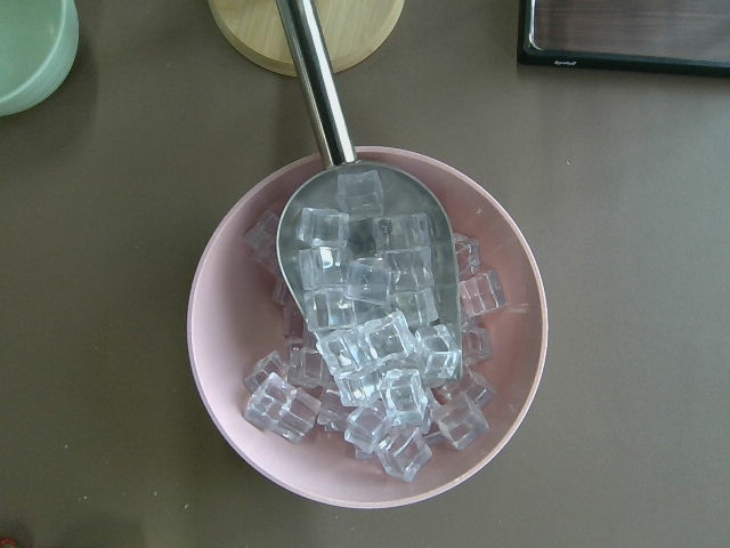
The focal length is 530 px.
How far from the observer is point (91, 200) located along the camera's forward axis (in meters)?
0.391

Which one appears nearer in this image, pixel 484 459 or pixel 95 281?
pixel 484 459

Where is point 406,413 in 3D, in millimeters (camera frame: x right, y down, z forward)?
(23, 80, 298)

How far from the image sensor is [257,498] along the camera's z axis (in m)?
0.379

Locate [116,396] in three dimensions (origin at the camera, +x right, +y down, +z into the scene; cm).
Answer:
(-18.1, 9.0, 38.3)

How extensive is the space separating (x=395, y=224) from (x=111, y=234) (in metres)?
0.223

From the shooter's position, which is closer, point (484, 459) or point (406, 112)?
point (484, 459)

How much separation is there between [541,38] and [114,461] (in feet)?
1.442

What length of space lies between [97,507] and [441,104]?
38.7 cm

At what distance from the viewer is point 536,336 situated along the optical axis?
29.7 centimetres

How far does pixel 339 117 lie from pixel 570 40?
223mm

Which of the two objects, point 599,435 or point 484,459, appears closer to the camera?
point 484,459

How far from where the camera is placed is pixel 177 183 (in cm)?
39.2

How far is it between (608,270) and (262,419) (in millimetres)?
267

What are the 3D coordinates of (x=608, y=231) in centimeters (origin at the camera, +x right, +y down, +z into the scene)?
(17.9, -3.0, 39.0)

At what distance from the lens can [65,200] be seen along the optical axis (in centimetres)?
39.1

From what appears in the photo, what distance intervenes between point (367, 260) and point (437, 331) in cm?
5.7

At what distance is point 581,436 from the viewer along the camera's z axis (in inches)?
15.03

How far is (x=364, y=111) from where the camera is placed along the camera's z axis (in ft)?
1.298

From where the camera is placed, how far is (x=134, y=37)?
39.8 centimetres

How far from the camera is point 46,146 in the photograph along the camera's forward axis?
39.3 centimetres
